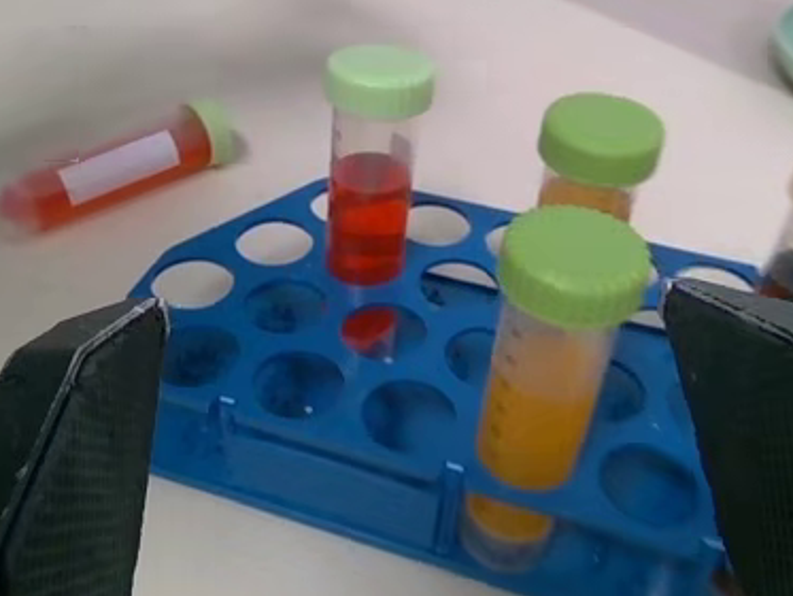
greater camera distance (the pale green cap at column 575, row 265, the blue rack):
the blue rack
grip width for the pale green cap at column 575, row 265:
0.032 metres
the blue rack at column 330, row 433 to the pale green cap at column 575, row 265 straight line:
0.089 metres
